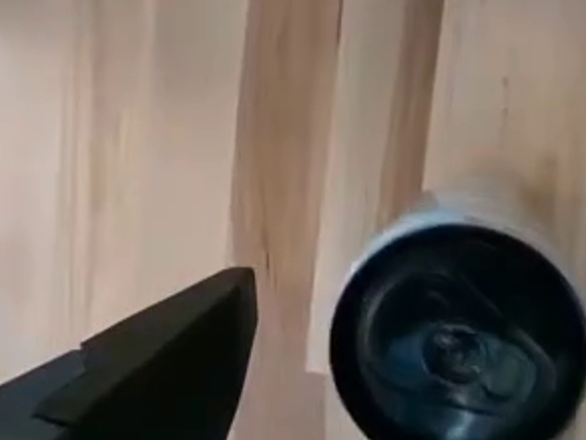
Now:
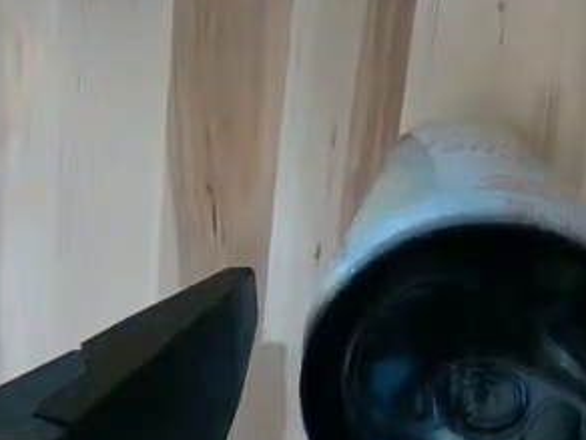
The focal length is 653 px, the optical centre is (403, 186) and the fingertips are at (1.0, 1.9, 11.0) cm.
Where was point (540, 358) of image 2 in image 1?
[501, 328]
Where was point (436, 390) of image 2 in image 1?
[425, 352]
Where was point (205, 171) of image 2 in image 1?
[261, 228]
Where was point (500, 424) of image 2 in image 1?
[471, 376]
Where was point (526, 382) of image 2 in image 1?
[490, 346]
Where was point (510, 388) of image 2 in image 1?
[479, 350]
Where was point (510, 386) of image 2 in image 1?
[479, 349]
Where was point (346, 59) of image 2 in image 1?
[377, 130]
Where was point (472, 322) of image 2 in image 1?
[452, 303]
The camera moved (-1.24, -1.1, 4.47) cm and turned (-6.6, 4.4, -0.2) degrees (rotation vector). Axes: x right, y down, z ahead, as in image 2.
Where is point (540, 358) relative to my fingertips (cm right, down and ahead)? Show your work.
In image 1: (501, 328)
Lens distortion: small
Without the rotation = (501, 328) rotated by (6.6, -4.4, 0.2) degrees = (449, 250)
Shift in y = 250 - 358 = -108 px
Pixels from centre = 250 - 186 = 64 px
Depth = (focal length · move down - pixels from centre · move ahead) / shift = (653 · (-1.1) - 64 · 4.47) / (-108) = (-718.3 - 286.08) / (-108) = -1004.38 / (-108) = 9.3 cm
Right of the camera = (x - centre x) · depth / focal length = (540 - 403) · 9.3 / 653 = 2.0 cm
Down from the camera = (y - centre y) · depth / focal length = (358 - 186) · 9.3 / 653 = 2.4 cm
Offset = (right, down, depth) - fingertips = (2.0, 2.4, 9.3) - (1.0, 1.9, 11.0) = (1.0, 0.5, -1.7) cm
Between the fingers? yes
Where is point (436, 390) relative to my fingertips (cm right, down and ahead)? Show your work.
In image 1: (425, 352)
Lens distortion: small
Without the rotation = (425, 352) rotated by (6.6, -4.4, 0.2) degrees = (374, 274)
Shift in y = 274 - 390 = -116 px
Pixels from centre = 274 - 186 = 88 px
Depth = (focal length · move down - pixels from centre · move ahead) / shift = (653 · (-1.1) - 88 · 4.47) / (-116) = (-718.3 - 393.36) / (-116) = -1111.66 / (-116) = 9.6 cm
Right of the camera = (x - centre x) · depth / focal length = (436 - 403) · 9.6 / 653 = 0.5 cm
Down from the camera = (y - centre y) · depth / focal length = (390 - 186) · 9.6 / 653 = 3.0 cm
Offset = (right, down, depth) - fingertips = (0.5, 3.0, 9.6) - (1.0, 1.9, 11.0) = (-0.5, 1.1, -1.4) cm
Between the fingers? yes
